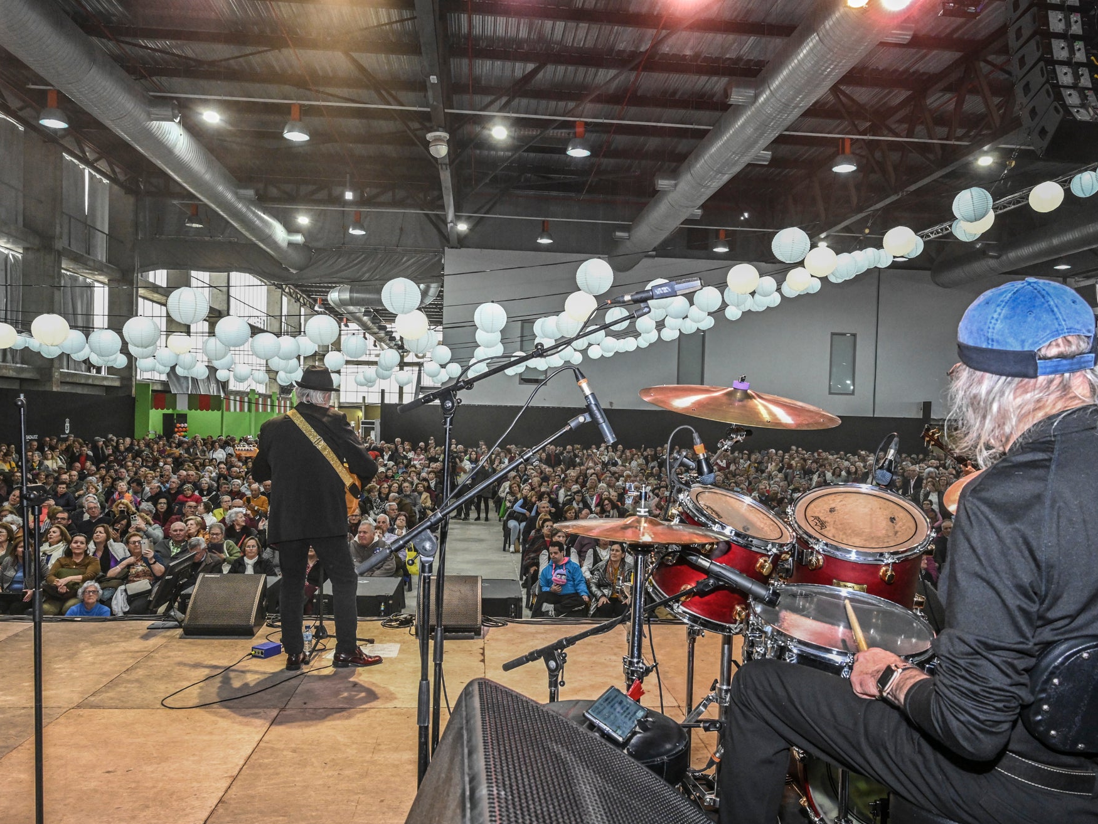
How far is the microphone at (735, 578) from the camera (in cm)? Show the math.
Edge pixels: (680, 552), (778, 600)
Physical size across the line of sight ≈ 27.9 cm
Apparent size = √((778 − 680)² + (600 − 552)²) = 109 px
Focal length ≈ 800 px
Depth = focal length × physical size ÷ apparent size = 800 × 27.9 ÷ 109 = 204.8 cm
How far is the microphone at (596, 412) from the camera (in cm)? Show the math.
Edge pixels: (575, 369), (612, 445)
Physical size across the line of sight ≈ 23.6 cm
Apparent size = √((612 − 575)² + (445 − 369)²) = 85 px
Depth = focal length × physical size ÷ apparent size = 800 × 23.6 ÷ 85 = 222.1 cm
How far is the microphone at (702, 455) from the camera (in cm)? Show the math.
Edge pixels: (697, 432), (704, 484)
Physical size across the line of sight ≈ 21.4 cm
Apparent size = √((704 − 697)² + (484 − 432)²) = 52 px
Depth = focal length × physical size ÷ apparent size = 800 × 21.4 ÷ 52 = 329.2 cm
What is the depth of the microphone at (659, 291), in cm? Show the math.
Edge pixels: (604, 303), (702, 284)
Physical size across the line of sight ≈ 28.3 cm
Apparent size = √((702 − 604)² + (303 − 284)²) = 100 px
Depth = focal length × physical size ÷ apparent size = 800 × 28.3 ÷ 100 = 226.4 cm
